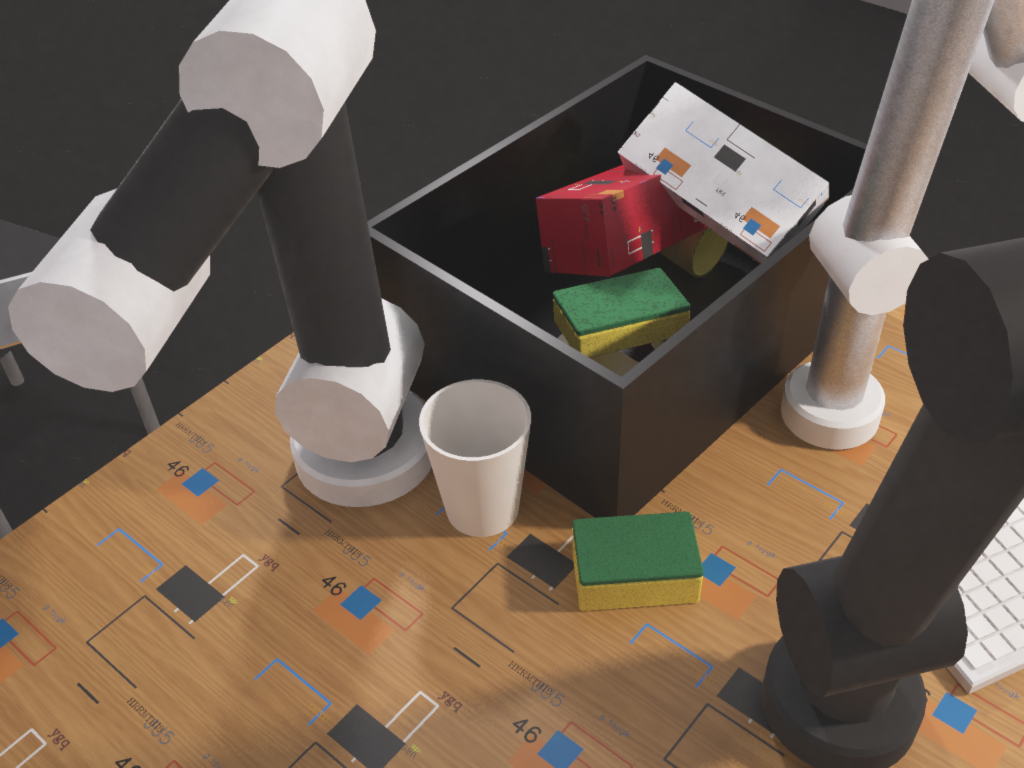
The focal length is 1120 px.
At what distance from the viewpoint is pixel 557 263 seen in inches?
39.42

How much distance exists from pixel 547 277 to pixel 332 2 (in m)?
0.498

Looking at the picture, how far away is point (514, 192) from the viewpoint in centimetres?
110.6

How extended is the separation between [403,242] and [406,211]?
3.1 centimetres

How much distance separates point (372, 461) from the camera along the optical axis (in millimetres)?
962

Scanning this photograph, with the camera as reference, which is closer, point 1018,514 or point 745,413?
point 1018,514

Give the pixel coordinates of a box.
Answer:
(609, 223)

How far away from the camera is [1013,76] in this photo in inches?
32.29

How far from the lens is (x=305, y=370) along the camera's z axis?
0.890 m

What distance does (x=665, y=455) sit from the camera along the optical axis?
943 mm

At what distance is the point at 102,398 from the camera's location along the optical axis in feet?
7.895

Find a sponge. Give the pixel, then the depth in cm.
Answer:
[620, 312], 92.8 cm

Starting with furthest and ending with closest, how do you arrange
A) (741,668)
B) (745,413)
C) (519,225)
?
(519,225), (745,413), (741,668)

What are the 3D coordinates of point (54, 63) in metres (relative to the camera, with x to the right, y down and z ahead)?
(-1.421, -0.995, 3.477)

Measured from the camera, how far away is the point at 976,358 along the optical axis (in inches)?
18.56

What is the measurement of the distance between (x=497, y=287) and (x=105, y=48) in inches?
112.48

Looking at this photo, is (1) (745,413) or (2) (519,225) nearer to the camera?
(1) (745,413)

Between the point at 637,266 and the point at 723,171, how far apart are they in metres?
0.206

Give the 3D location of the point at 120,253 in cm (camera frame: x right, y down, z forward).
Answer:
(-25.9, -8.6, 74.0)
